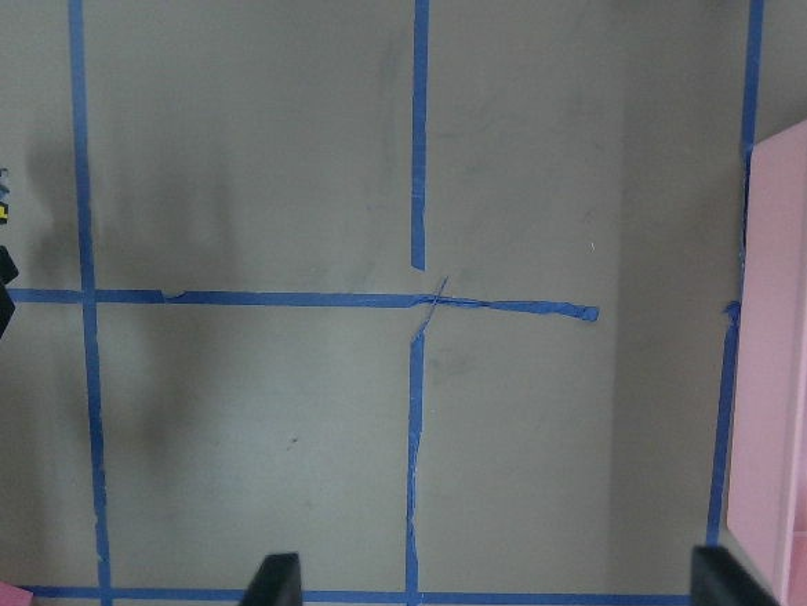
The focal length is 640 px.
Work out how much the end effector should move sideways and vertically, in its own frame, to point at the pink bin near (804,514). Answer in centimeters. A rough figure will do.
27 right and 12 down
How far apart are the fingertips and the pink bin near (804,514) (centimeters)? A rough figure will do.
44
